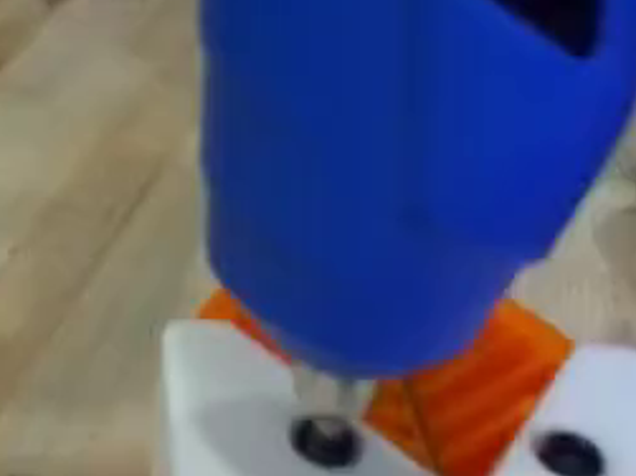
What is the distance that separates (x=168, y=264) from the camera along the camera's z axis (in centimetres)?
42.9

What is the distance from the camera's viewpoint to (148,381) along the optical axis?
1.219ft

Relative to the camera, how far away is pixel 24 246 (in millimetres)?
425

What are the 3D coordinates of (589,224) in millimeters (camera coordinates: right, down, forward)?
(131, -7, 497)

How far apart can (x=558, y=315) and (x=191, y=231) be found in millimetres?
169

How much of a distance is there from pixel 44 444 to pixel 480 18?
0.306 m

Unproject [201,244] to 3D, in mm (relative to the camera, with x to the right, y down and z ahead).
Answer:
(-56, 3, 444)

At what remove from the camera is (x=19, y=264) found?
41.5cm

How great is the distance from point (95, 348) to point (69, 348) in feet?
0.035

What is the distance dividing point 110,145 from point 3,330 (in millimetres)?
151

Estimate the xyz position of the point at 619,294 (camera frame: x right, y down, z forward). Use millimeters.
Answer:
(132, 25, 456)

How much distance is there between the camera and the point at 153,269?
16.72 inches

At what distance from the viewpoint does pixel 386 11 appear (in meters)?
0.073

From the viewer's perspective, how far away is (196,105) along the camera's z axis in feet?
1.783

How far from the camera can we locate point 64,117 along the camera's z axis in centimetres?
51.7

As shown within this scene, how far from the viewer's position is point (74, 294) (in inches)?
15.96
